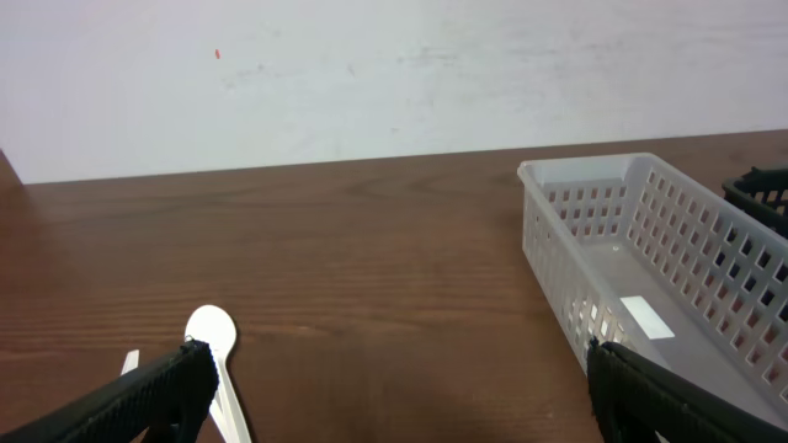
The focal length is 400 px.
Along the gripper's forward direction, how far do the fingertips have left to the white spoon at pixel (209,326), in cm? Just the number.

18.3

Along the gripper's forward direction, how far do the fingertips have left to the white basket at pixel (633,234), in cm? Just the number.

27.1

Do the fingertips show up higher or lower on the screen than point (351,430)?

higher

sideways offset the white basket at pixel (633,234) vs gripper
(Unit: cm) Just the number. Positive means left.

-22.9

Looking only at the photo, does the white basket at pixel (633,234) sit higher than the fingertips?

yes

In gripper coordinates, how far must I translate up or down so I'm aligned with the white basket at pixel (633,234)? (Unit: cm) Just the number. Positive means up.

-10.8

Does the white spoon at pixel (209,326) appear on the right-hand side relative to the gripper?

no

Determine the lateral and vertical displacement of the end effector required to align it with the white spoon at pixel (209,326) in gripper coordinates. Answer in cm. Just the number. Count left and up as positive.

[15.3, -14.8]

